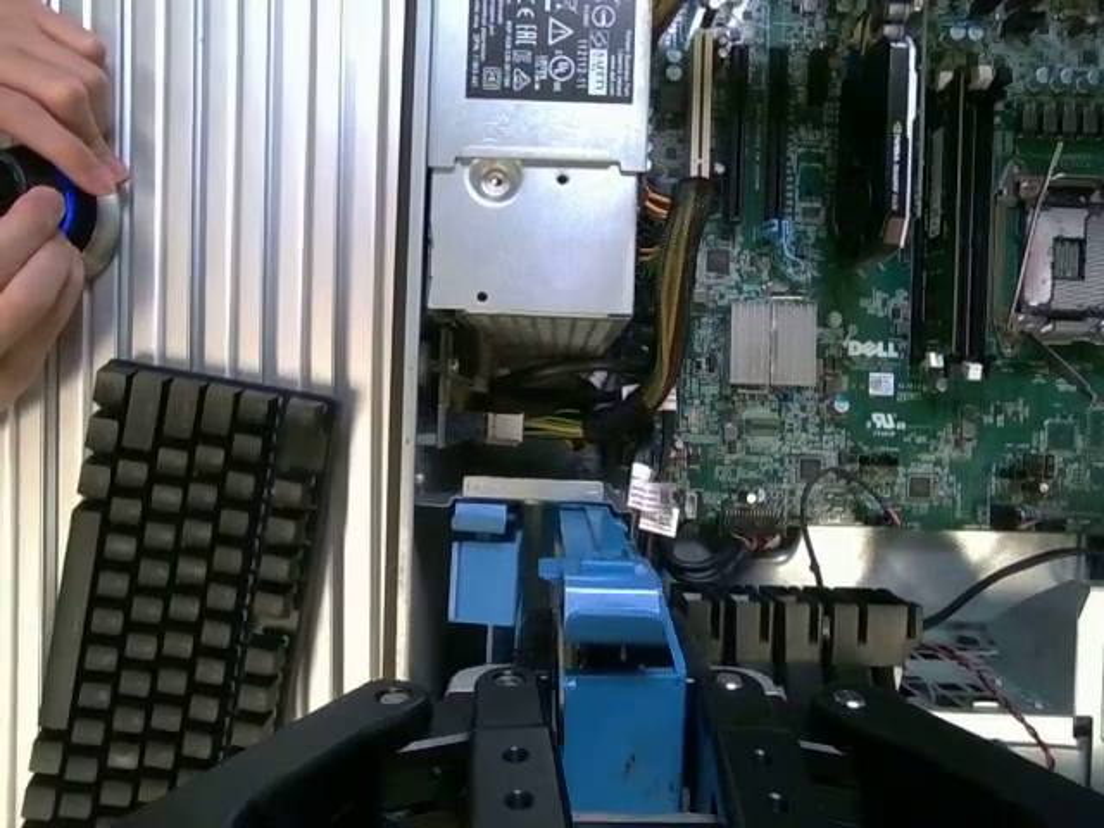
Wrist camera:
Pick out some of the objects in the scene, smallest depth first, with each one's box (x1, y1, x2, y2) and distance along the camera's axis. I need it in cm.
- silver power supply: [428, 0, 650, 361]; 20.5 cm
- black keyboard: [22, 361, 335, 826]; 34.3 cm
- silver heat sink: [730, 300, 818, 388]; 34.7 cm
- green motherboard: [652, 0, 1104, 530]; 35.5 cm

